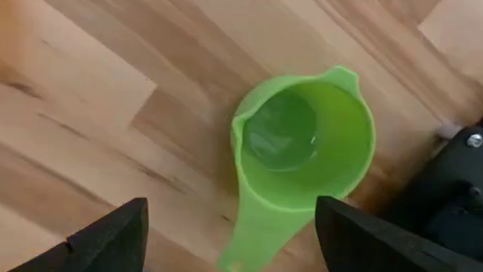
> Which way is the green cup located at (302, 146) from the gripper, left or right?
right
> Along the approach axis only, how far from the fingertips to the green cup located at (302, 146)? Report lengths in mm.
129 mm
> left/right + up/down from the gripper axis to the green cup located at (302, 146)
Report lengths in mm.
right by 58 mm, then down by 24 mm
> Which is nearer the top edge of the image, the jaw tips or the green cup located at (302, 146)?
the green cup located at (302, 146)
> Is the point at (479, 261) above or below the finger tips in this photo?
below
